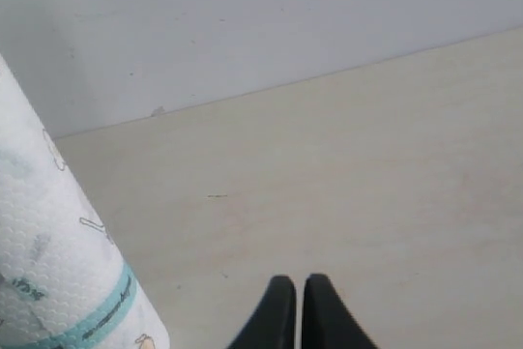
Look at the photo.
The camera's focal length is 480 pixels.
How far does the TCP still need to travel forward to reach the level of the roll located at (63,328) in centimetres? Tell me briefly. Approx. 12.1 centimeters.
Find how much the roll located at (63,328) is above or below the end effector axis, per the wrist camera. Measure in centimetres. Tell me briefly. 9.7 centimeters down in the wrist view.
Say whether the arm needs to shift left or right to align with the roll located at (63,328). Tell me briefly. Left.
